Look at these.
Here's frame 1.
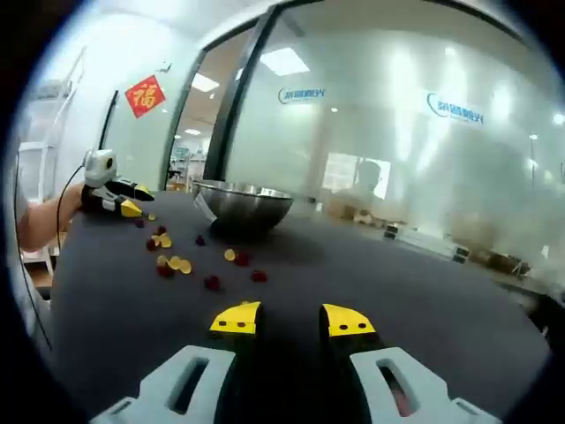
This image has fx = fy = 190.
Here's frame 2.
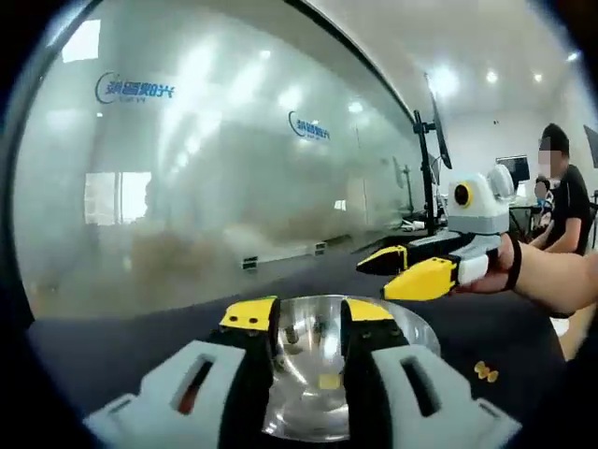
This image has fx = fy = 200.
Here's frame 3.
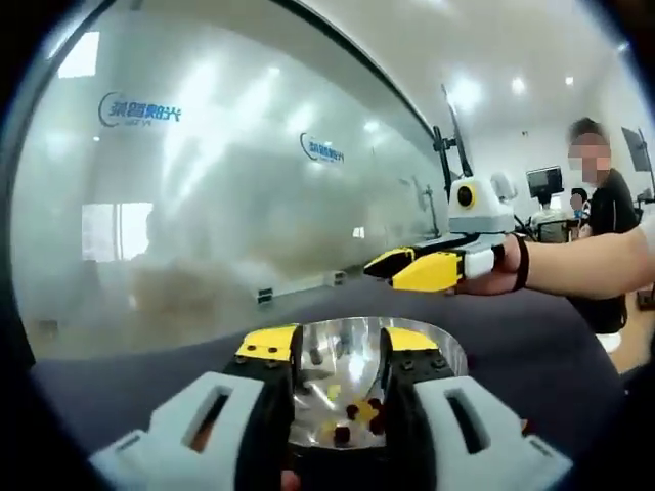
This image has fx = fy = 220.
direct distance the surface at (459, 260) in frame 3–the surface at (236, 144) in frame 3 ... 57.1 centimeters
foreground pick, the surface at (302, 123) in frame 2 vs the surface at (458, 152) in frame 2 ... the surface at (302, 123) in frame 2
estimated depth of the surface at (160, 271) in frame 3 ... 34.0 centimeters
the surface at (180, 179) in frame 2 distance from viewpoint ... 39.4 centimeters
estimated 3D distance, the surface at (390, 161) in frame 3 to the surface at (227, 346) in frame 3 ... 133.5 centimeters
